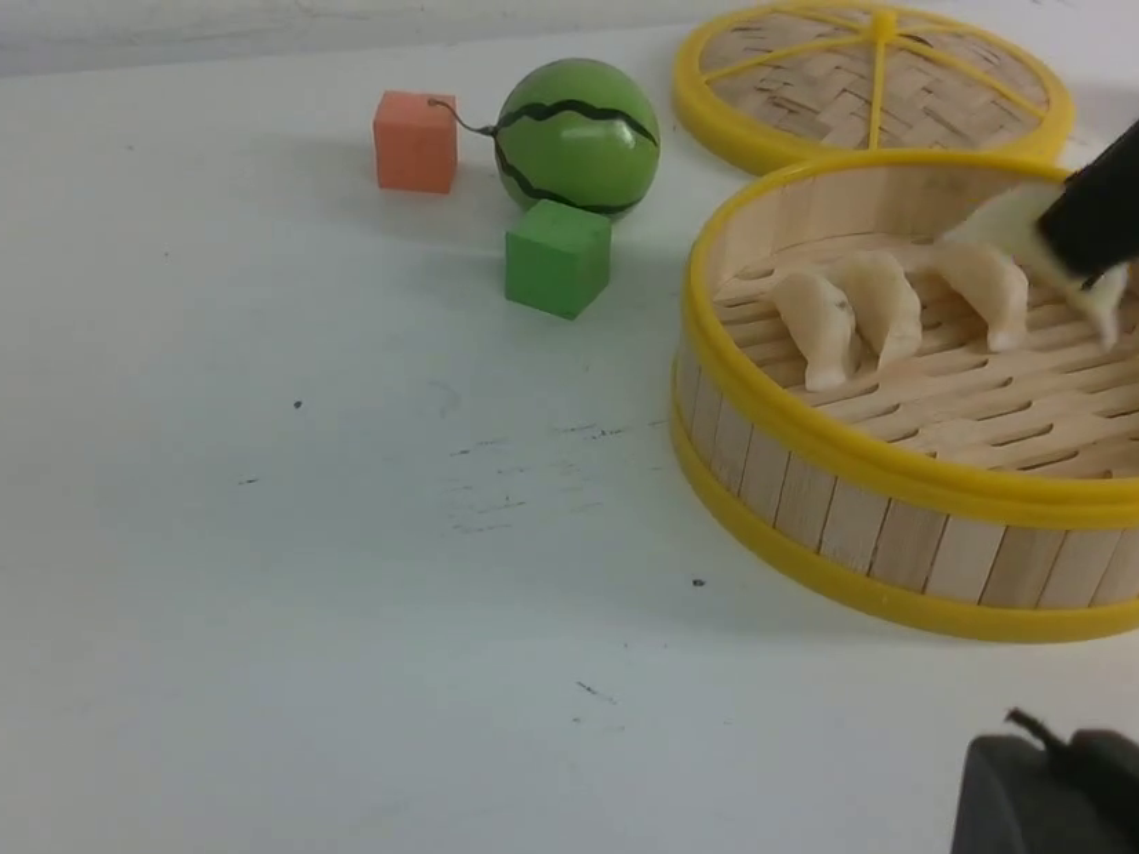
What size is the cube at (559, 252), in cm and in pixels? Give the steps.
Actual size: about 4.6 cm
Opposite edges: (543, 309), (572, 207)
Size in pixels = sqrt((572 - 543)^2 + (309 - 207)^2) = 106 px
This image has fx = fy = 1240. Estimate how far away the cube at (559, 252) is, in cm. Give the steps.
Distance = focal length * actual size / size in pixels = 1240 * 4.6 / 106 = 53.8 cm
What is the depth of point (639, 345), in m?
0.531
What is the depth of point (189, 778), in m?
0.362
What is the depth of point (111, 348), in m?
0.514
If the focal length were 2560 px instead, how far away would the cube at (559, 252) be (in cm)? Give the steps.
Distance = focal length * actual size / size in pixels = 2560 * 4.6 / 106 = 111.1 cm
